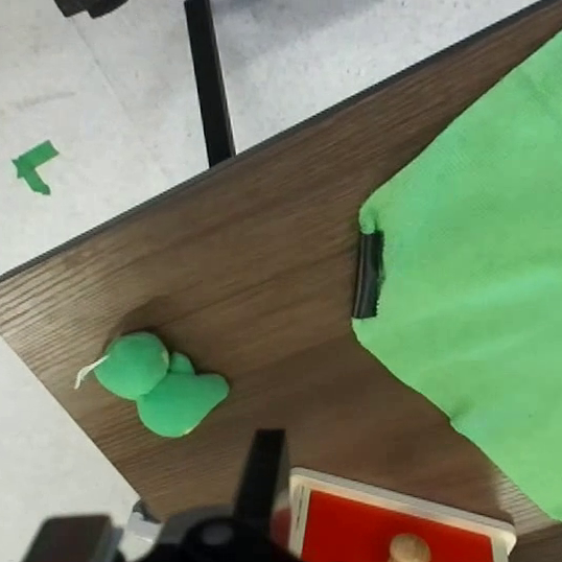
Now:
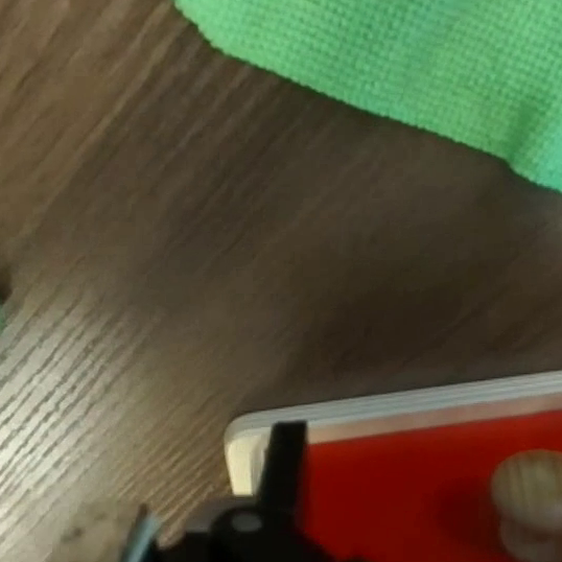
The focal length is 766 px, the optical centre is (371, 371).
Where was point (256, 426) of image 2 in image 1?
[302, 474]
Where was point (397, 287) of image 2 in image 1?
[388, 444]
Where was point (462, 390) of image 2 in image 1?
[397, 495]
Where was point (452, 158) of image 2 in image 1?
[430, 407]
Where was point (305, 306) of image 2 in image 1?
[347, 435]
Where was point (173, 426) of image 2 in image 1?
hidden
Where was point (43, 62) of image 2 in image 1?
[296, 321]
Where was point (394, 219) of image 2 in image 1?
[398, 419]
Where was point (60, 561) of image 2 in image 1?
on the gripper
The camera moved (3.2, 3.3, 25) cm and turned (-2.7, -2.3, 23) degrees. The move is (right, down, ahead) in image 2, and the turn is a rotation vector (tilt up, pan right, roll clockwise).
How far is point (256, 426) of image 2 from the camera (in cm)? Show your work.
Match in image 1: (302, 474)
Lens distortion: small
Corrected for the turn = (302, 474) rotated by (2.7, 2.3, -23) degrees = (371, 451)
Disparity in x = 371 - 256 = 115 px
Pixels from centre = 371 - 371 = 0 px
Depth = (focal length × move right - pixels from centre × move ahead) / disparity = (766 × 3.2 - 0 × 25) / 115 = (2451.2 - 0) / 115 = 2451.2 / 115 = 21.3 cm
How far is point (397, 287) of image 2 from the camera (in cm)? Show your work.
Match in image 1: (388, 444)
Lens distortion: small
Corrected for the turn = (388, 444) rotated by (2.7, 2.3, -23) degrees = (438, 390)
Disparity in y = 390 - 287 = 103 px
Pixels from centre = 390 - 371 = 19 px
Depth = (focal length × move down - pixels from centre × move ahead) / disparity = (766 × 3.3 - 19 × 25) / 103 = (2527.8 - 475) / 103 = 2052.8 / 103 = 19.9 cm
